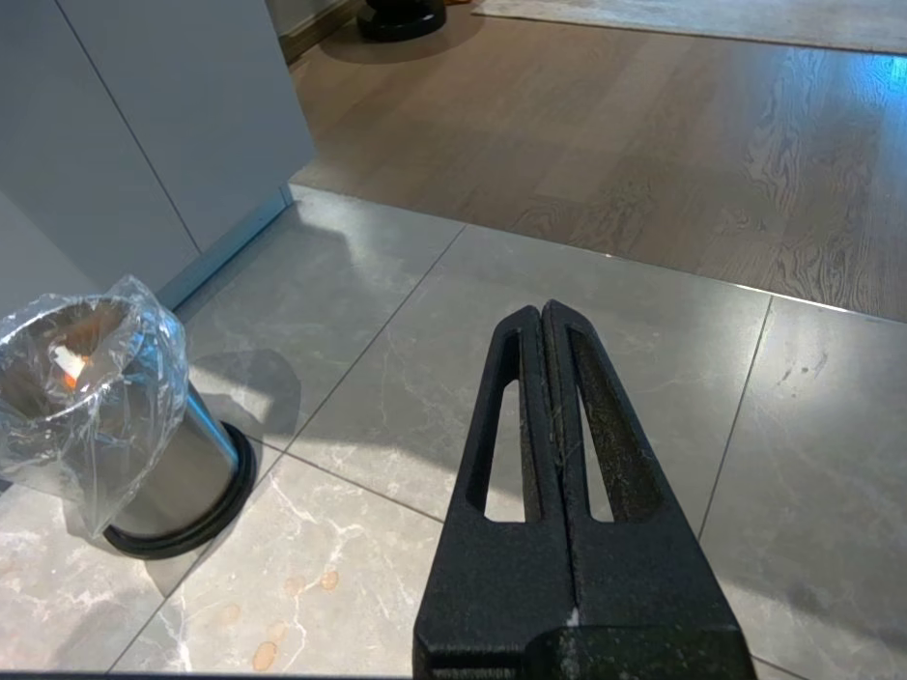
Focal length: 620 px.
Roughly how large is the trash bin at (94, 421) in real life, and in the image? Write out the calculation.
Real size ≈ 36.8 cm
Endpoints: (28, 306), (171, 554)
Size in pixels = √((171 − 28)² + (554 − 306)²) = 286 px
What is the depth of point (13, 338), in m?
0.734
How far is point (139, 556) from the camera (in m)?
0.841
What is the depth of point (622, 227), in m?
1.209
